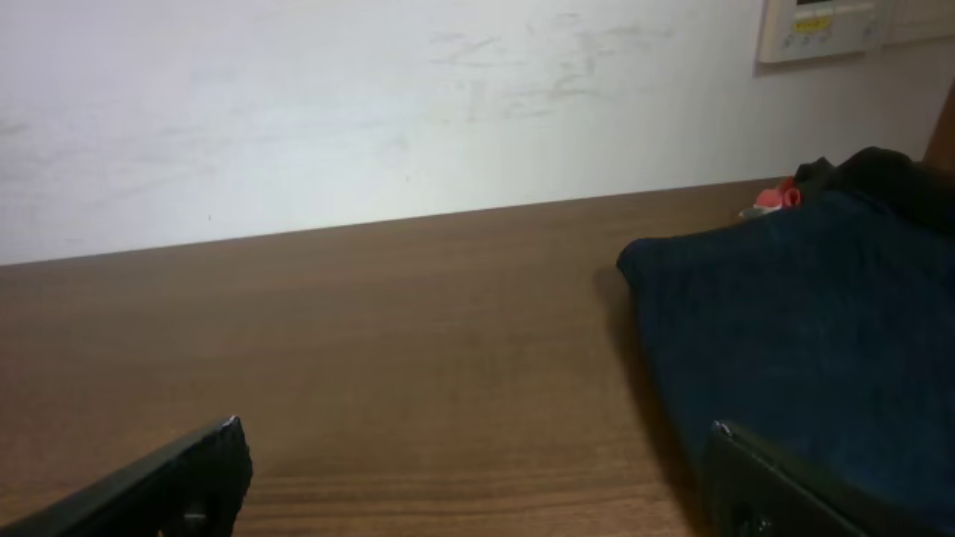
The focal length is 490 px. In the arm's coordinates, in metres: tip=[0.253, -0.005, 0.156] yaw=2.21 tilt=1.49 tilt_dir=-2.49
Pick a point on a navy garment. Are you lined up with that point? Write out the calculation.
Navy garment: pixel (808, 336)
Going straight down, the gripper lands: below the picture
Offset right in the picture ≈ 0.220 m
Offset up in the picture ≈ 0.211 m
Picture right, in the arm's axes = (cos(yaw), sin(yaw)) = (cos(2.21), sin(2.21)) = (-0.597, 0.803)
Picture up, in the arm's axes = (-sin(yaw), cos(yaw)) = (-0.803, -0.597)
Move = offset right × picture right + offset up × picture up = 0.220 × (-0.597, 0.803) + 0.211 × (-0.803, -0.597) = (-0.301, 0.051) m
Goal = tip + move = (0.253, -0.005) + (-0.301, 0.051) = (-0.048, 0.046) m
Length of the move = √((-0.301)² + 0.051²) = 0.305 m
Lined up (within 0.02 m)? 0.305 ≥ 0.02, so no
